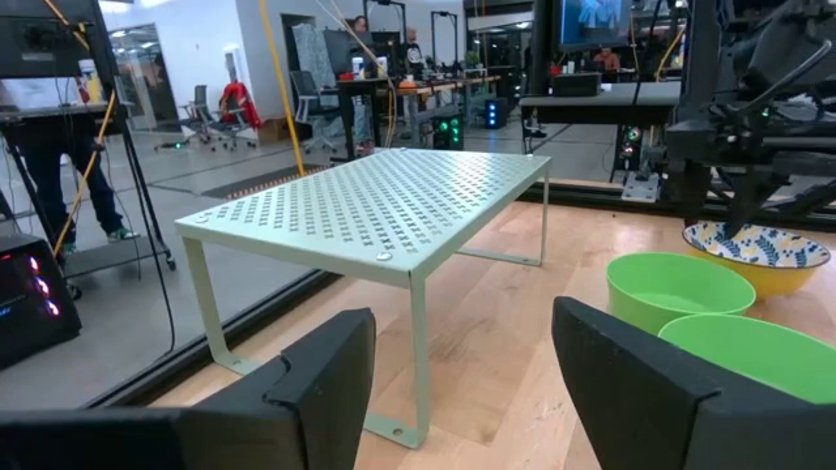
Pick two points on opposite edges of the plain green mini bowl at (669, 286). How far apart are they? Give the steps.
Actual size ≈ 12.0 cm
Opposite edges: (609, 298), (747, 281)
Size in the image = √((747 − 609)² + (298 − 281)²) = 139 px
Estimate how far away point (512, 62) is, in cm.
468.9
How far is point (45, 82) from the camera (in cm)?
210.3
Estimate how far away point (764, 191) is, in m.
0.437
